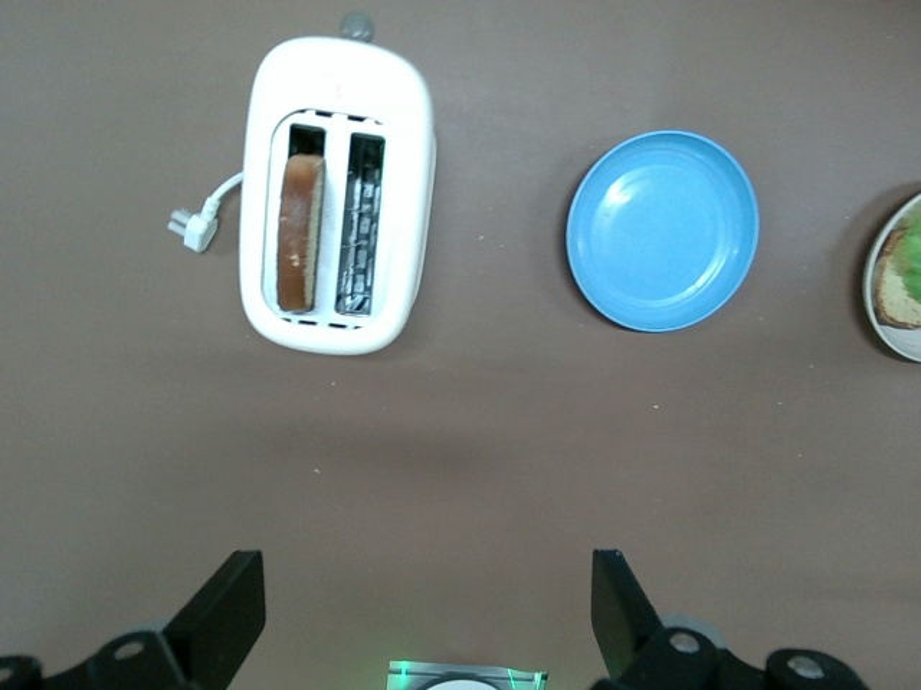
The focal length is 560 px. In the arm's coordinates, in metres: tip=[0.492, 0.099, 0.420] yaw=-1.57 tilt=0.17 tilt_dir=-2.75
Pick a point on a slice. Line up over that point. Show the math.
Slice: pixel (305, 171)
Where the gripper would land: (428, 313)
Gap right in the image ~ -0.072 m
Gap up in the image ~ 0.127 m
Image right, in the arm's axes = (cos(yaw), sin(yaw)) = (cos(-1.57), sin(-1.57)) = (0.001, -1.000)
Image up, in the arm's axes = (-sin(yaw), cos(yaw)) = (1.000, 0.001)
Move = gap right * image right + gap up * image up = -0.072 * (0.001, -1.000) + 0.127 * (1.000, 0.001) = (0.127, 0.072) m
New position = tip + move = (0.492, 0.099) + (0.127, 0.072) = (0.619, 0.171) m
Length of the move = sqrt(0.127**2 + 0.072**2) = 0.146 m
Lined up before moving (within 0.02 m)? 0.146 >= 0.02, so no
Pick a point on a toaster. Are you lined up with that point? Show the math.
Toaster: pixel (340, 122)
Where the gripper would land: (428, 313)
Gap right in the image ~ -0.056 m
Gap up in the image ~ 0.163 m
Image right, in the arm's axes = (cos(yaw), sin(yaw)) = (cos(-1.57), sin(-1.57)) = (0.001, -1.000)
Image up, in the arm's axes = (-sin(yaw), cos(yaw)) = (1.000, 0.001)
Move = gap right * image right + gap up * image up = -0.056 * (0.001, -1.000) + 0.163 * (1.000, 0.001) = (0.163, 0.056) m
New position = tip + move = (0.492, 0.099) + (0.163, 0.056) = (0.655, 0.155) m
Length of the move = sqrt(0.163**2 + 0.056**2) = 0.172 m
Lined up (within 0.02 m)? 0.172 >= 0.02, so no
